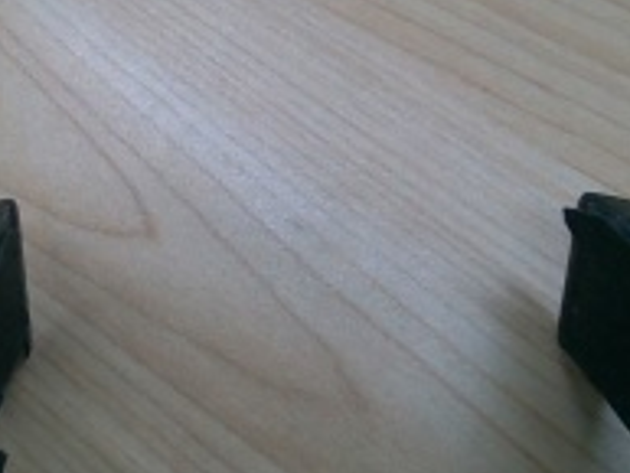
the spot at x=89, y=92 camera distance = 0.120 m
camera depth of the spot at x=370, y=275 = 0.111 m
the spot at x=102, y=109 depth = 0.119 m
depth reading for the spot at x=514, y=331 = 0.110 m
sensor-to-spot at x=246, y=298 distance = 0.108 m
